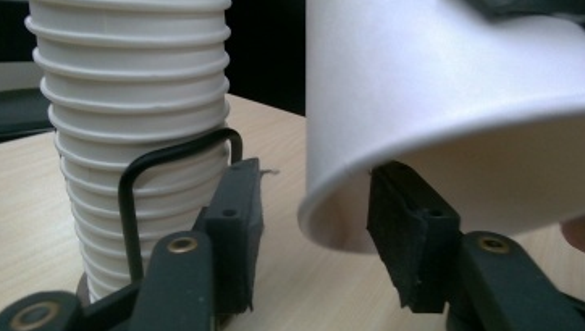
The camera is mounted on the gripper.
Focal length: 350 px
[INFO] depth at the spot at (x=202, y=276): 6 centimetres
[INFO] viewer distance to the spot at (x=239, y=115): 56 centimetres
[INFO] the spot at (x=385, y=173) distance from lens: 10 centimetres
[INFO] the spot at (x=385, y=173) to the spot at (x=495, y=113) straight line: 4 centimetres
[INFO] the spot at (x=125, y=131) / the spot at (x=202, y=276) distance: 11 centimetres
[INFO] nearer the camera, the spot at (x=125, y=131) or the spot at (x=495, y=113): The spot at (x=495, y=113)
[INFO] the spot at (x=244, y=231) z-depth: 8 centimetres
